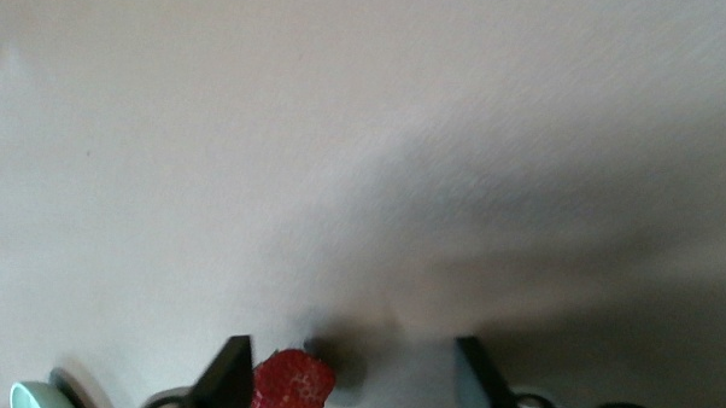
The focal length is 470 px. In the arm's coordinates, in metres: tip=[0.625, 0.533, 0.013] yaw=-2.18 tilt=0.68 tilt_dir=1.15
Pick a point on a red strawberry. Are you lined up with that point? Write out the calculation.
Red strawberry: at (293, 383)
Going straight down, the gripper lands at: (382, 339)
Offset right in the picture ≈ -0.019 m
Offset up in the picture ≈ -0.012 m
Picture right, in the arm's axes = (cos(yaw), sin(yaw)) = (cos(-2.18), sin(-2.18)) = (-0.572, -0.820)
Picture up, in the arm's axes = (-sin(yaw), cos(yaw)) = (0.820, -0.572)
Move = offset right · picture right + offset up · picture up = -0.019 · (-0.572, -0.820) + (-0.012) · (0.820, -0.572) = (0.001, 0.022) m
Goal = tip + move = (0.625, 0.533) + (0.001, 0.022) = (0.626, 0.555) m
Distance to move = √(0.001² + 0.022²) = 0.022 m
Lined up (within 0.02 m)? 0.022 ≥ 0.02, so no
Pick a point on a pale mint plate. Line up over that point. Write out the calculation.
Pale mint plate: at (39, 402)
Going straight down, the gripper lands at: (382, 339)
Offset right in the picture ≈ -0.339 m
Offset up in the picture ≈ -0.166 m
Picture right, in the arm's axes = (cos(yaw), sin(yaw)) = (cos(-2.18), sin(-2.18)) = (-0.572, -0.820)
Picture up, in the arm's axes = (-sin(yaw), cos(yaw)) = (0.820, -0.572)
Move = offset right · picture right + offset up · picture up = -0.339 · (-0.572, -0.820) + (-0.166) · (0.820, -0.572) = (0.058, 0.373) m
Goal = tip + move = (0.625, 0.533) + (0.058, 0.373) = (0.683, 0.906) m
Distance to move = √(0.058² + 0.373²) = 0.377 m
Lined up to begin with (within 0.02 m)? 0.377 ≥ 0.02, so no
